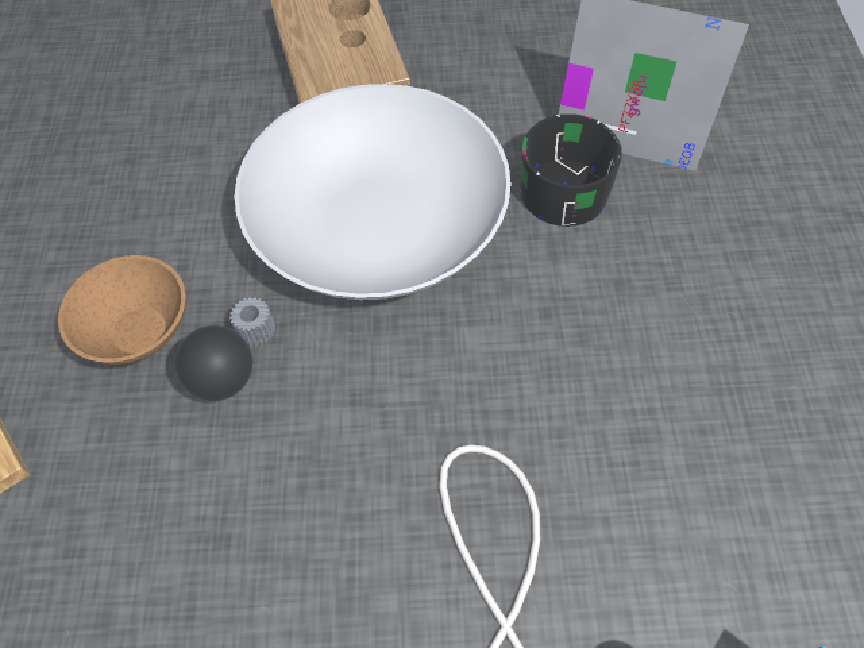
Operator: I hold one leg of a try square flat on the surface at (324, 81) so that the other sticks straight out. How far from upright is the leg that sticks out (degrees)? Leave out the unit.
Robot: 0
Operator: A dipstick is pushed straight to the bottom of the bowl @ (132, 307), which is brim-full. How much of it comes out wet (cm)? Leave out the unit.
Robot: 3
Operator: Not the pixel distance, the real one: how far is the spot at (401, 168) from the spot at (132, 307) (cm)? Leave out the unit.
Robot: 22
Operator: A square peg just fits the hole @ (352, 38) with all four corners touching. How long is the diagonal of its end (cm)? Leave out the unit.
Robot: 2
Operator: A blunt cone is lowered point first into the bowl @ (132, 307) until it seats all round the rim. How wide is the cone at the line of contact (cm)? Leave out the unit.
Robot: 8
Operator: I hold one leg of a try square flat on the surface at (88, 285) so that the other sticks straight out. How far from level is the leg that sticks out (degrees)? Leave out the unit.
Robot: 24
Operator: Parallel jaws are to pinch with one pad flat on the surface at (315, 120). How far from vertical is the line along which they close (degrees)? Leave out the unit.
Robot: 56
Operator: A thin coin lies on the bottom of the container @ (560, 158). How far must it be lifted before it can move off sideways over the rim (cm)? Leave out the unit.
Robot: 4
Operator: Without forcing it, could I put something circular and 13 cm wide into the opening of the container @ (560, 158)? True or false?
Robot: false
